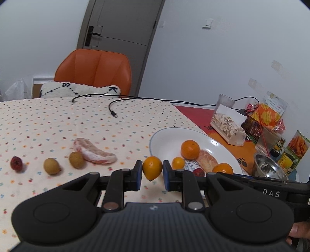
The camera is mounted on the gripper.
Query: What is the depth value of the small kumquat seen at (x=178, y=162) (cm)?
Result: 25.3
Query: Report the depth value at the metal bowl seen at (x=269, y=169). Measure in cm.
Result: 31.8
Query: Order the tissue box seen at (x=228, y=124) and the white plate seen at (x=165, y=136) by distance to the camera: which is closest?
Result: white plate
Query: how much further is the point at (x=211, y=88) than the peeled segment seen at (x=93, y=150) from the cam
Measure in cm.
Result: 73.5
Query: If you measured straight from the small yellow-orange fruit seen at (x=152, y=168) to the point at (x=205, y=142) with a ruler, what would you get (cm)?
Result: 23.7
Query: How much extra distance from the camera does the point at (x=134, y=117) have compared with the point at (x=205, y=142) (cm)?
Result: 7.6
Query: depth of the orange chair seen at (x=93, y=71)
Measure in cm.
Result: 77.3
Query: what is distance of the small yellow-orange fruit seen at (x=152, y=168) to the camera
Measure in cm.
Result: 14.3
